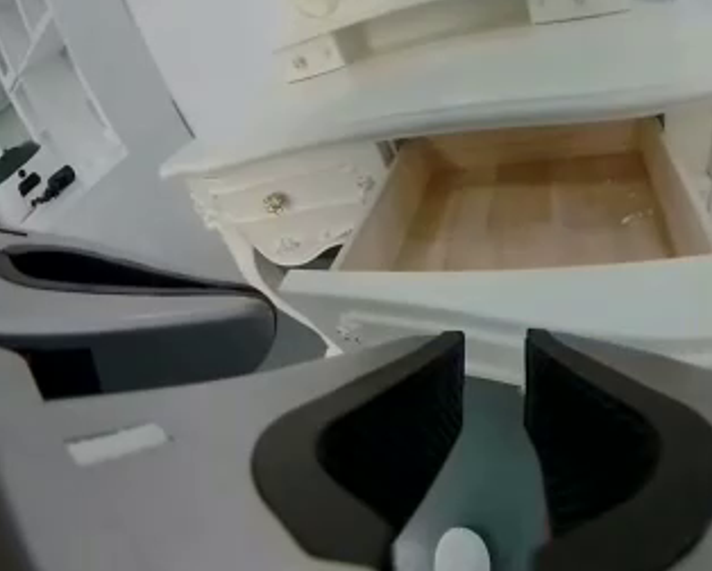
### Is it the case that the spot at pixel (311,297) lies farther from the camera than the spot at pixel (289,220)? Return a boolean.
False

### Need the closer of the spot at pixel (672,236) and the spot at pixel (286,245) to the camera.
The spot at pixel (672,236).

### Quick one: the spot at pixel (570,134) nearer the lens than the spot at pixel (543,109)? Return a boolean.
False

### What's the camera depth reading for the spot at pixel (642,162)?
28.9cm.

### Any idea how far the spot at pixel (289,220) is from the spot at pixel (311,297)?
33.4cm.

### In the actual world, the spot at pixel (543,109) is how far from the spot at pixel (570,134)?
13.3cm.

